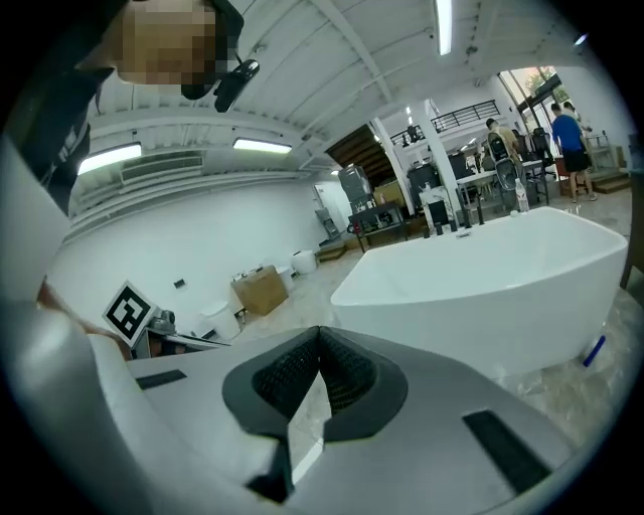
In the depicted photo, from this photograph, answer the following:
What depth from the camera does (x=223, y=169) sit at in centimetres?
264.4

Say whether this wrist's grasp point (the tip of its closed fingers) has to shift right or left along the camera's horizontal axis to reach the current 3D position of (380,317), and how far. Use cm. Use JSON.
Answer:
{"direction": "right", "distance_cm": 25.1}

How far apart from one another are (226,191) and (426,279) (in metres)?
3.69

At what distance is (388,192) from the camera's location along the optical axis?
294.5cm

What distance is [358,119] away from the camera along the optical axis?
2555 millimetres

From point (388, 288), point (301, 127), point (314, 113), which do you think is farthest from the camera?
point (301, 127)

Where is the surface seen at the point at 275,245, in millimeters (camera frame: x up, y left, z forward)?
(203, 1136, 3548)

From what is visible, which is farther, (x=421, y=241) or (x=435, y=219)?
(x=435, y=219)

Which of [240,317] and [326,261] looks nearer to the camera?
[240,317]

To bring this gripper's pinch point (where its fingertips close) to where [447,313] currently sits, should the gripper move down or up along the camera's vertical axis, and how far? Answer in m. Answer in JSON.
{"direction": "down", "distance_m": 0.154}

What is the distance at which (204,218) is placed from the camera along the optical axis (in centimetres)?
244.9

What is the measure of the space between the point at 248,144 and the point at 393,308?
269.9 centimetres

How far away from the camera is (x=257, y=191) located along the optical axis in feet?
11.16

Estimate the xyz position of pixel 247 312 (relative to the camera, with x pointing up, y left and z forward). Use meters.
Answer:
(-1.136, 1.480, 2.697)

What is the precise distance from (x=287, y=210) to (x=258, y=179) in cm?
111.4

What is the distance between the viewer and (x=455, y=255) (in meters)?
0.72

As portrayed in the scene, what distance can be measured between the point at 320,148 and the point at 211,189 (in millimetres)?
2640

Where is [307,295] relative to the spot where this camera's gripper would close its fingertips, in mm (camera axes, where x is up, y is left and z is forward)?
(-610, 240, 2303)

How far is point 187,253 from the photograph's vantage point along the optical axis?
2.14 meters

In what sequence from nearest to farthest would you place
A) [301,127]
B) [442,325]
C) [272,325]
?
[442,325], [272,325], [301,127]

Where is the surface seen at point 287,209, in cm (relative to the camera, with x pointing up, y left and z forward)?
(122.7, 97.0, 402.3)

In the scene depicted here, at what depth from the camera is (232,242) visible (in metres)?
2.81

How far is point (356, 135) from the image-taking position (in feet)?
10.65

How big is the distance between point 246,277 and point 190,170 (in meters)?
2.05

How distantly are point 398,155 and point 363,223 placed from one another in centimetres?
218.8

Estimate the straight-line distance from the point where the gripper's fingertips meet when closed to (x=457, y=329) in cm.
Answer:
63.4
